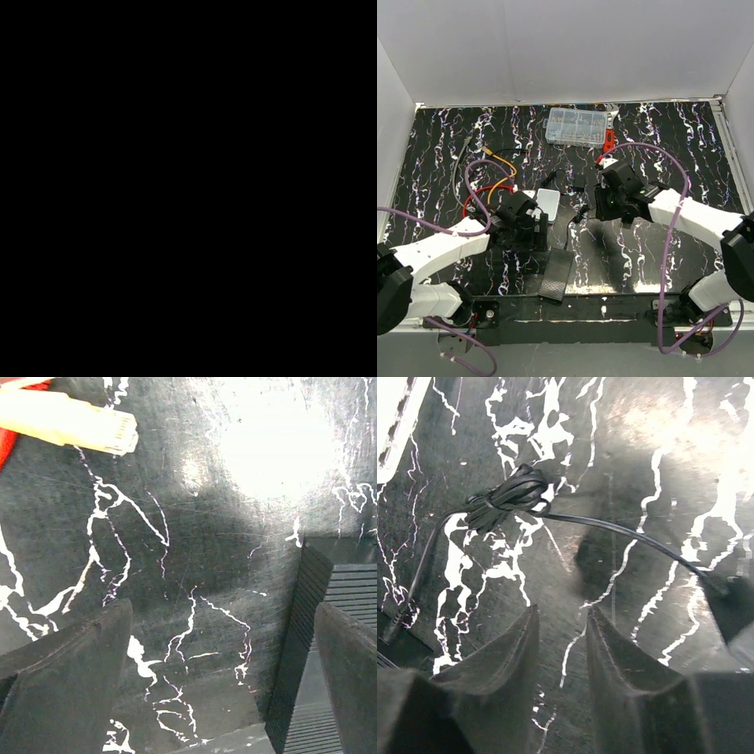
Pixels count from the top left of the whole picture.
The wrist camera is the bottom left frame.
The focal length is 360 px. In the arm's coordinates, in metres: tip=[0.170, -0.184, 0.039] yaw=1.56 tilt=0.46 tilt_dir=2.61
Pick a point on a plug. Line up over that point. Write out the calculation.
Plug: at (108, 431)
Spot straight below the gripper: (207, 575)
Error right in the image ~ -0.035 m
Error up in the image ~ 0.071 m
Image right, in the arm's axes = (cos(yaw), sin(yaw)) = (cos(1.56), sin(1.56)) = (0.011, 1.000)
Image up, in the arm's axes = (-sin(yaw), cos(yaw)) = (-1.000, 0.011)
Move = error right * image right + error up * image up = -0.035 * (0.011, 1.000) + 0.071 * (-1.000, 0.011) = (-0.071, -0.034) m
Goal = tip + move = (0.170, -0.184) + (-0.071, -0.034) = (0.099, -0.218) m
Length of the move = sqrt((-0.071)**2 + (-0.034)**2) = 0.079 m
Already lined up (within 0.02 m)? 0.079 >= 0.02, so no
